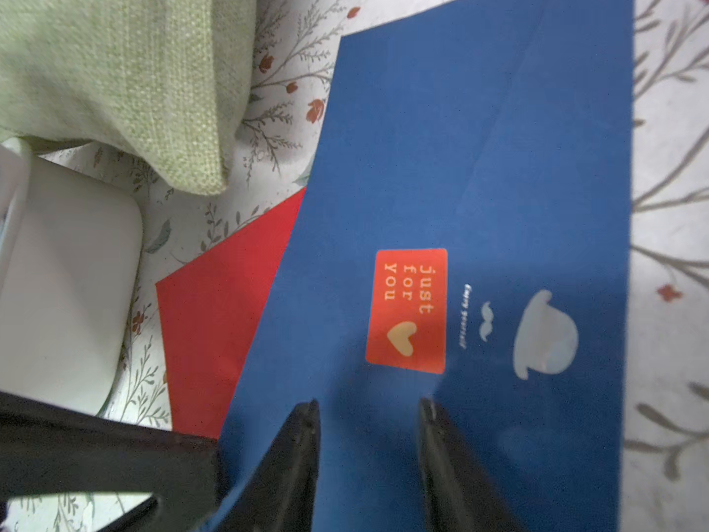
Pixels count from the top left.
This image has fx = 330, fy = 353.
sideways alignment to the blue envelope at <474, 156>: 3.5 cm to the right
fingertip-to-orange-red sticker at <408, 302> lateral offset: 1.3 cm to the right
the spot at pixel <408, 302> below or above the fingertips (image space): above
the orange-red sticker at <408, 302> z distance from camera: 11.1 cm
